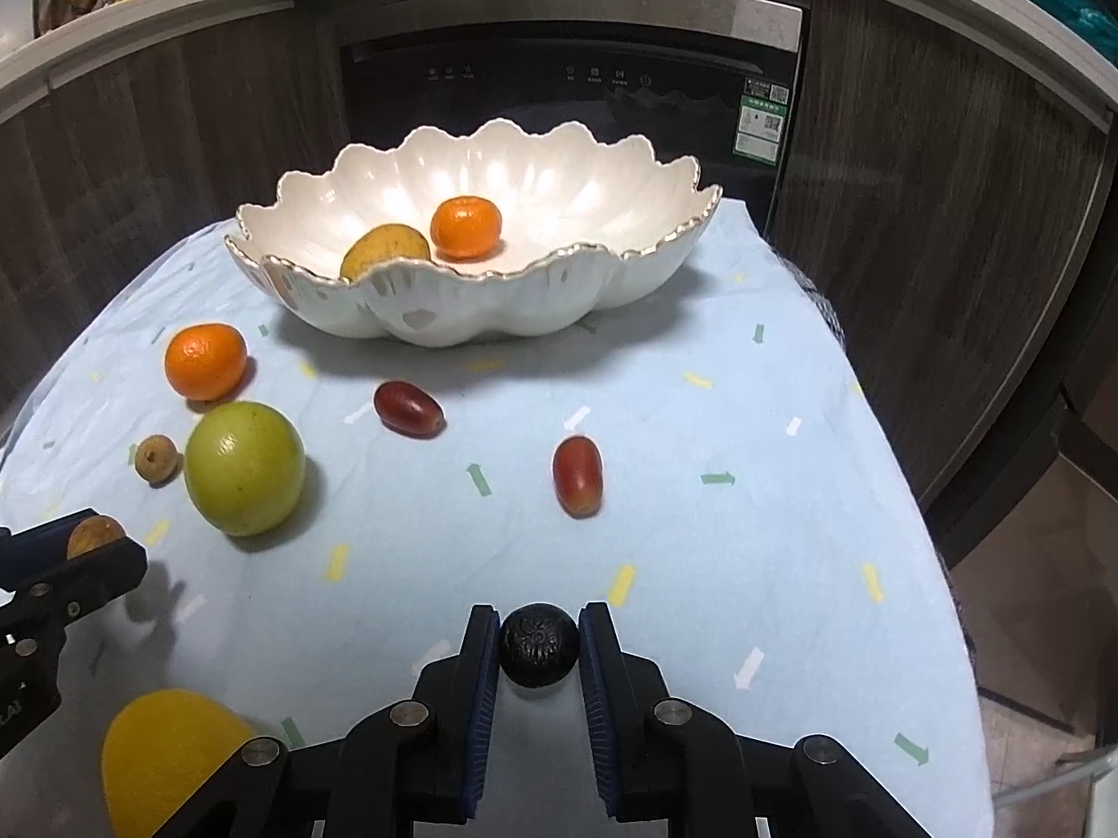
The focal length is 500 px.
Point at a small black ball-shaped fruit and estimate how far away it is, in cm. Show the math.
Pixel: (540, 642)
Edge pixels: (539, 603), (539, 688)
Size in pixels = 688 - 603 = 85 px
Physical size ≈ 2.1 cm
Distance from the camera = focal length × physical size / size in pixels = 500 × 2.1 / 85 = 12.4 cm
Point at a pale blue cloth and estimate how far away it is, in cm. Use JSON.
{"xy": [692, 545], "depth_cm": 16.3}
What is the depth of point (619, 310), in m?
0.253
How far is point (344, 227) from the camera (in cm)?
30.0
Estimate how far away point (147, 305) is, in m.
0.291
